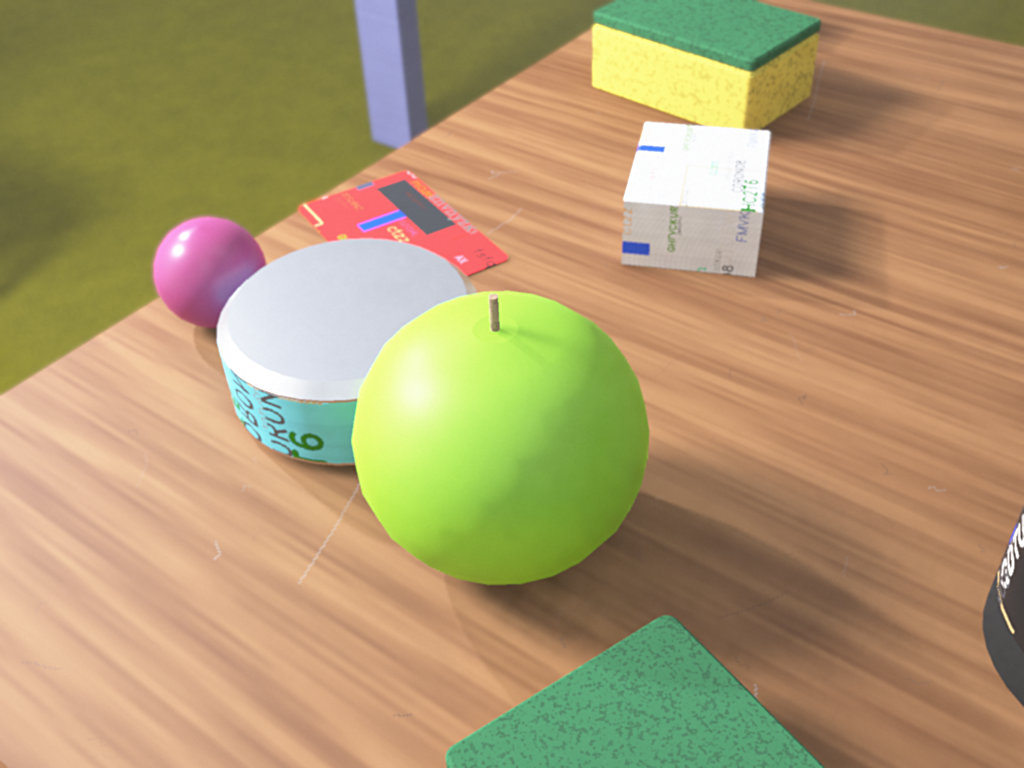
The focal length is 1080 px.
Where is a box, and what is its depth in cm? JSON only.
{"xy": [696, 199], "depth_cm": 39.9}
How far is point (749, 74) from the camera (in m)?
0.471
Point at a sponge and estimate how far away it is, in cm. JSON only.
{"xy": [706, 58], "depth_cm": 48.2}
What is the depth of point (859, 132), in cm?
49.5
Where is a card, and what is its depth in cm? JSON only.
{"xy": [404, 220], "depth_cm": 44.9}
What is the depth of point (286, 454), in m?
0.339
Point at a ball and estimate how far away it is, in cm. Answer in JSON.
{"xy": [205, 268], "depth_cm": 37.1}
